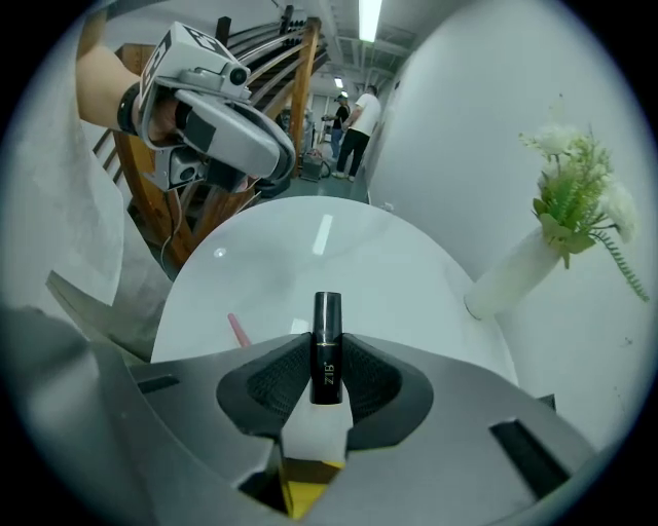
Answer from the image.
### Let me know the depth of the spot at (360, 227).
0.316 m

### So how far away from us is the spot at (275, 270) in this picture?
0.213 m

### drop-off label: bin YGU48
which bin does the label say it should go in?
bin YGU48

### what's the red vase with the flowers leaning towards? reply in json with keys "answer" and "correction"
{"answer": "it looks tilted to the right in this view", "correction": "the vase is white, not red"}

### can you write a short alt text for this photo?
fisheye view of a gripper at a round white table, with flowers on the right and people in the background.

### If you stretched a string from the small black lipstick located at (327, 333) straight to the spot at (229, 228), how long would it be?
0.254 m

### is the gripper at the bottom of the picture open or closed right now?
it's closed around a small black tube.

